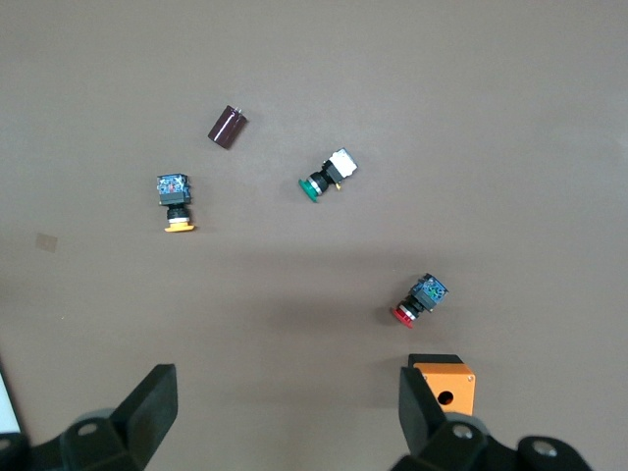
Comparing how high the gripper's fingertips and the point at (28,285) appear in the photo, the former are lower.
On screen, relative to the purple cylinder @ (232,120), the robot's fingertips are lower.
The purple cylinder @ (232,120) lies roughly 42 centimeters from the fingertips.
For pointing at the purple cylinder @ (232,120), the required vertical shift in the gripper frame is up.
